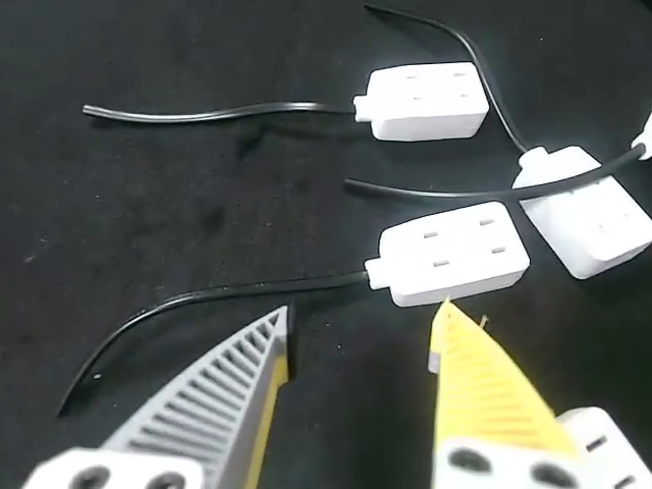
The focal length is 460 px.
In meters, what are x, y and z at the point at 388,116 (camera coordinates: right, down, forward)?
(0.032, -0.053, 0.204)

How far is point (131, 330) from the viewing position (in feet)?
0.59

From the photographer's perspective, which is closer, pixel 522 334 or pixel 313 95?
pixel 522 334

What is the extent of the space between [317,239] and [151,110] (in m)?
0.11

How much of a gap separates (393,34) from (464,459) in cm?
22.2

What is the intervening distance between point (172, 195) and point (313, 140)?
6.9 cm

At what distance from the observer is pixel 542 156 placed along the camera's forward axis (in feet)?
0.64

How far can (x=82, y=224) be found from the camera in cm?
20.2

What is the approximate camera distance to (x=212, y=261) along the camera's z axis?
0.633ft

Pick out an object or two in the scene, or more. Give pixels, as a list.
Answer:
- black cord (324, 282)

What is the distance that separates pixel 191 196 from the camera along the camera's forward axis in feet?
0.68

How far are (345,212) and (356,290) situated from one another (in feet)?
0.12

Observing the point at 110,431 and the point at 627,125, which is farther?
the point at 627,125

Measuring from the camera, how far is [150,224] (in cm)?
20.1

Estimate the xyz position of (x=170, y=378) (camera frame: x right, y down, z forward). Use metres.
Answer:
(-0.054, 0.052, 0.173)

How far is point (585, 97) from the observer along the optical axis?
22.5 cm

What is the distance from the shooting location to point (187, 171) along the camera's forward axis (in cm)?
21.2

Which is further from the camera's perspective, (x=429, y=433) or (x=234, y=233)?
(x=234, y=233)
